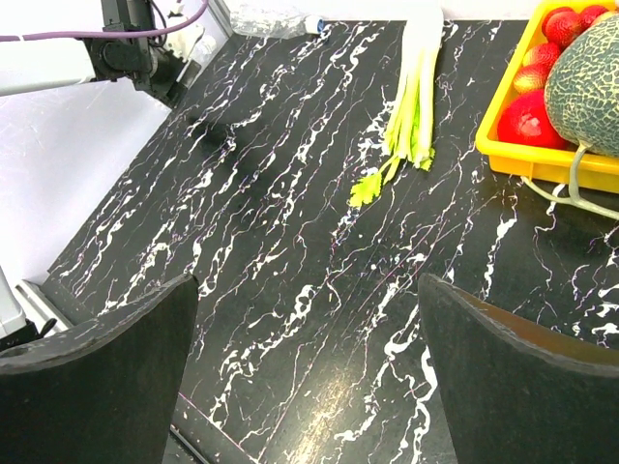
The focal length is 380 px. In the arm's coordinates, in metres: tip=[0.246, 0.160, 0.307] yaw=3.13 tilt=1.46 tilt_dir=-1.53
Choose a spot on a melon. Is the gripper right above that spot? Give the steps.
Melon: pixel (581, 92)
Where the gripper would land: (426, 404)
Error right in the picture ≈ 0.182 m
Error up in the picture ≈ 0.199 m
Picture right, in the arm's axes = (cos(yaw), sin(yaw)) = (cos(3.13), sin(3.13)) = (-1.000, 0.012)
Picture up, in the arm's axes = (-sin(yaw), cos(yaw)) = (-0.012, -1.000)
Move = error right × picture right + error up × picture up = 0.182 × (-1.000, 0.012) + 0.199 × (-0.012, -1.000) = (-0.184, -0.197) m
Target = tip + move = (0.246, 0.160) + (-0.184, -0.197) = (0.062, -0.037) m
Distance to move = √((-0.184)² + (-0.197)²) = 0.270 m
Lined up (within 0.02 m)? 0.270 ≥ 0.02, so no
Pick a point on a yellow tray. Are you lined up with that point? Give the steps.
Yellow tray: pixel (510, 159)
Where the gripper would land: (426, 404)
Error right in the picture ≈ 0.139 m
Error up in the picture ≈ 0.239 m
Picture right, in the arm's axes = (cos(yaw), sin(yaw)) = (cos(3.13), sin(3.13)) = (-1.000, 0.012)
Picture up, in the arm's axes = (-sin(yaw), cos(yaw)) = (-0.012, -1.000)
Move = error right × picture right + error up × picture up = 0.139 × (-1.000, 0.012) + 0.239 × (-0.012, -1.000) = (-0.142, -0.237) m
Target = tip + move = (0.246, 0.160) + (-0.142, -0.237) = (0.104, -0.077) m
Distance to move = √((-0.142)² + (-0.237)²) = 0.276 m
Lined up (within 0.02 m)? 0.276 ≥ 0.02, so no
